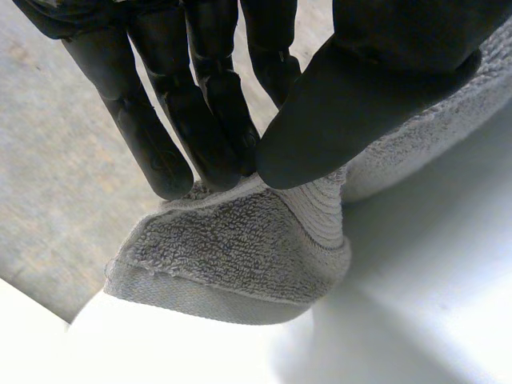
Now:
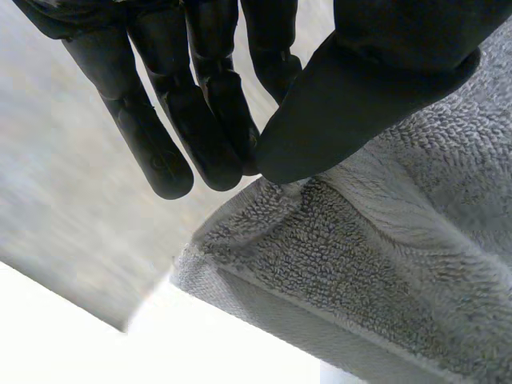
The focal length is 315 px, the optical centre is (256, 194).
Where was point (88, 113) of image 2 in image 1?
[43, 91]
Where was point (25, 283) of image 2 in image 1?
out of view
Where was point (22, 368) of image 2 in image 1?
out of view
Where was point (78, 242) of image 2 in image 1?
[25, 222]
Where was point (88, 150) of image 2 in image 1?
[41, 128]
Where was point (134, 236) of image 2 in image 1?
[85, 221]
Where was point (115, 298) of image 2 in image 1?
[61, 285]
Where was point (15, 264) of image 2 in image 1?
out of view
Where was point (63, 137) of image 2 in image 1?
[15, 113]
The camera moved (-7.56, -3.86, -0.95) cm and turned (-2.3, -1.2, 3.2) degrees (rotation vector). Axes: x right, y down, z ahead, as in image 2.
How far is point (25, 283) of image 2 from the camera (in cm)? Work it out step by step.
In image 1: out of view, so can't triangulate
Depth by eye ~ 56.4 cm
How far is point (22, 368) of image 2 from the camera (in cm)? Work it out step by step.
In image 1: out of view, so can't triangulate
Depth by eye ~ 43.4 cm
